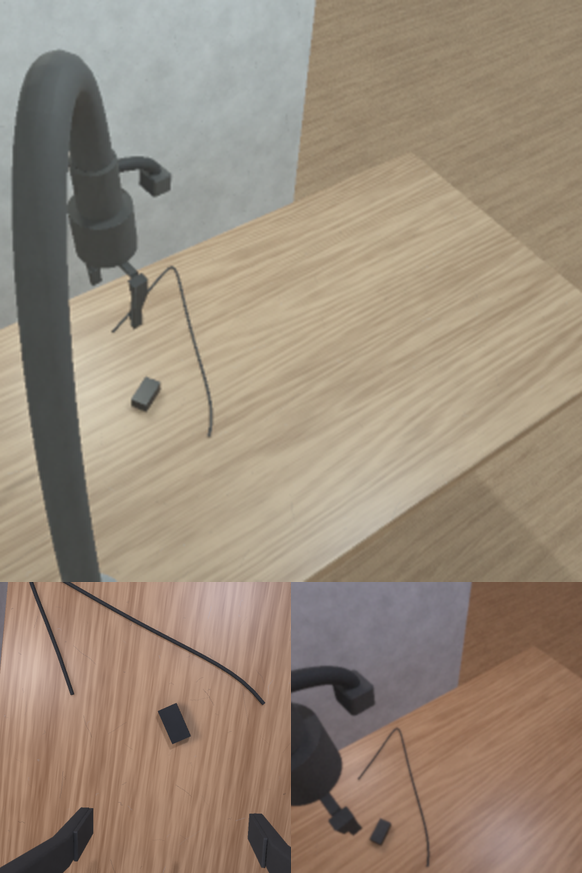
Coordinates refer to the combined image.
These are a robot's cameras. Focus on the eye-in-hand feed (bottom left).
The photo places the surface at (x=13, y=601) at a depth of 39 centimeters.
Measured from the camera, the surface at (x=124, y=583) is 37 centimeters away.
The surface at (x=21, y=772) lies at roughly 40 centimeters from the camera.
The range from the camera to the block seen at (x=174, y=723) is 36 centimeters.
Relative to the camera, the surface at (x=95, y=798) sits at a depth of 39 centimeters.
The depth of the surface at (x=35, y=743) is 40 centimeters.
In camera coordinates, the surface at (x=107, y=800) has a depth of 39 centimeters.
